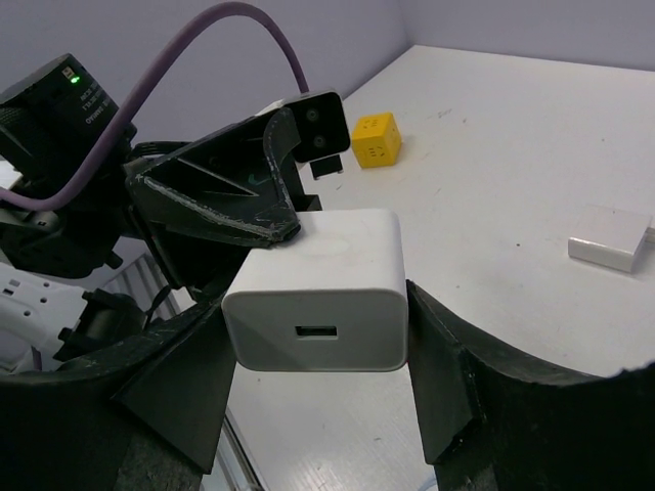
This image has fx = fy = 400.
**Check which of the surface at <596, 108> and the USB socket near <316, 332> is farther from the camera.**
the surface at <596, 108>

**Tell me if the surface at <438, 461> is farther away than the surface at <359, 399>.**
no

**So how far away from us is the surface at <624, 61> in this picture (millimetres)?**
approx. 557 millimeters

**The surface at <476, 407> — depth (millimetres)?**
approx. 69 millimeters

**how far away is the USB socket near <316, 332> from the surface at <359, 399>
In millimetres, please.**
approx. 316 millimeters

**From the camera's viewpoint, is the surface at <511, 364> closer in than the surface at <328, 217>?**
yes

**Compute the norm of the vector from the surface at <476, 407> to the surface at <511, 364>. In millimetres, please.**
approx. 12 millimeters

